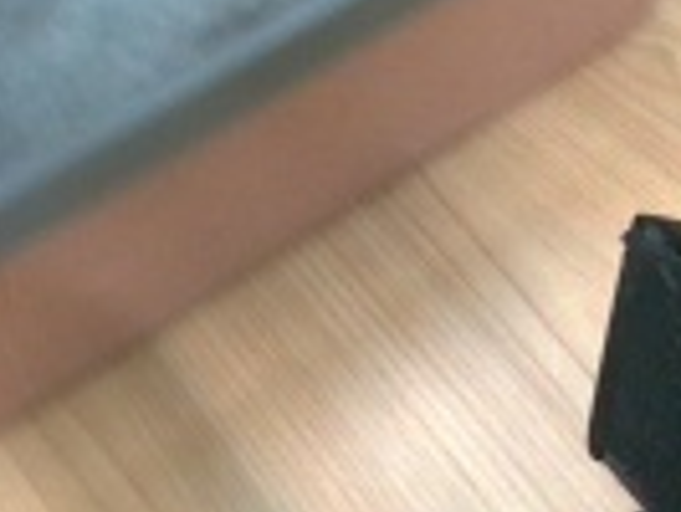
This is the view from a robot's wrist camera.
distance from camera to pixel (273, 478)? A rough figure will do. It's roughly 23cm from the lens.
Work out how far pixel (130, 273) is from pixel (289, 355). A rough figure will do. It's about 5cm.
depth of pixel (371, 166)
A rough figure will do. Looks like 24cm.
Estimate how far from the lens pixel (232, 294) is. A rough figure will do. Depth: 25cm.
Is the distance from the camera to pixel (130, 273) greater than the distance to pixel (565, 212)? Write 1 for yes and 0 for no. 0
